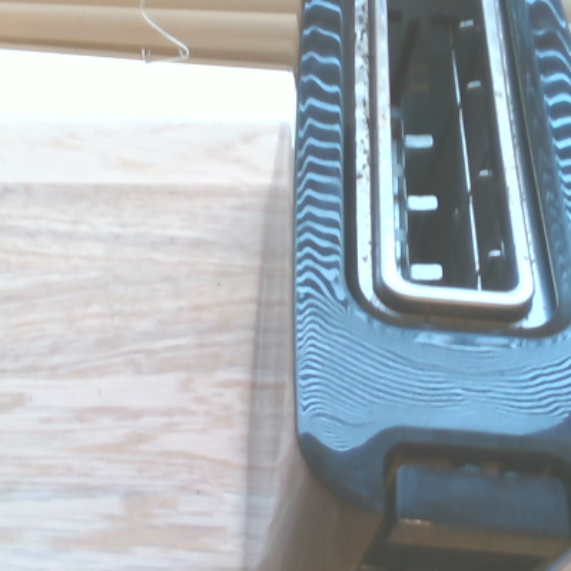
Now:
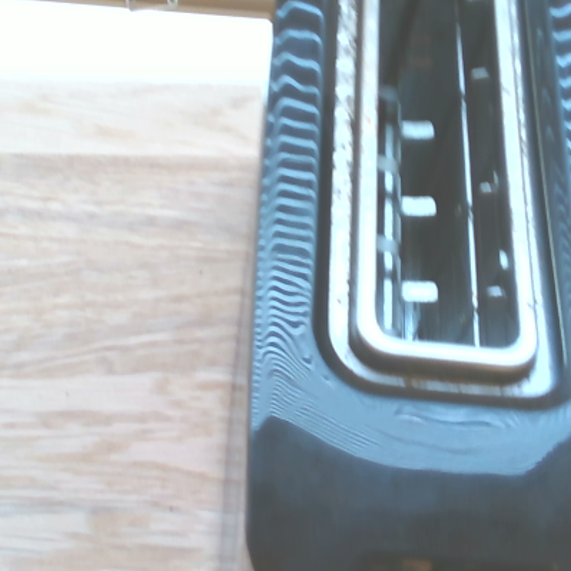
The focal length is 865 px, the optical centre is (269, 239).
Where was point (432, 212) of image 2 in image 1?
[435, 207]
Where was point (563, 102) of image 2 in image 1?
[546, 99]
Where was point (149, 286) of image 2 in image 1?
[172, 298]
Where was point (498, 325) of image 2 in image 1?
[498, 279]
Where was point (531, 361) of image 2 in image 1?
[529, 301]
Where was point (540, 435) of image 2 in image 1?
[538, 358]
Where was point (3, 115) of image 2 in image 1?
[35, 149]
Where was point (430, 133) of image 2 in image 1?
[430, 143]
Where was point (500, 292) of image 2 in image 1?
[499, 253]
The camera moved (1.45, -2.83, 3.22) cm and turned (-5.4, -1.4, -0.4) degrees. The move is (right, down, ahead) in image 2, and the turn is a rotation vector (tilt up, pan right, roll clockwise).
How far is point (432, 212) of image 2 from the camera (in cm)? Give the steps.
In image 1: (435, 207)
Lens distortion: small
With the camera's turn undone = (435, 207) rotated by (5.4, 1.4, 0.4) degrees = (459, 126)
Shift in y = 126 - 212 = -86 px
Pixels from centre = 126 - 239 = -113 px
Depth = (focal length * move down - pixels from centre * move ahead) / shift = (865 * (-2.83) - (-113) * 3.22) / (-86) = (-2447.95 - (-363.86)) / (-86) = -2084.09 / (-86) = 24.2 cm
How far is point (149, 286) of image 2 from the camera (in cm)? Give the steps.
In image 1: (172, 298)
Lens distortion: small
With the camera's turn undone = (172, 298) rotated by (5.4, 1.4, 0.4) degrees = (193, 216)
Shift in y = 216 - 286 = -70 px
Pixels from centre = 216 - 239 = -23 px
Depth = (focal length * move down - pixels from centre * move ahead) / shift = (865 * (-2.83) - (-23) * 3.22) / (-70) = (-2447.95 - (-74.06)) / (-70) = -2373.89 / (-70) = 33.9 cm
